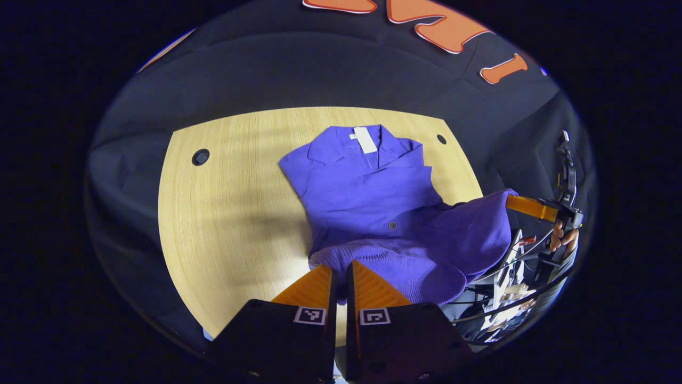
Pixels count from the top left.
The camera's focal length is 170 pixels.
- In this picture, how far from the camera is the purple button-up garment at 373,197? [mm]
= 412
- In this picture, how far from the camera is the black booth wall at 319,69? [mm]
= 297
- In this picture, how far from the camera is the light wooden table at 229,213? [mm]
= 310
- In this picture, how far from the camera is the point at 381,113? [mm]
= 538
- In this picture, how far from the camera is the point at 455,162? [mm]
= 579
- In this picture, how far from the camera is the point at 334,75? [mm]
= 329
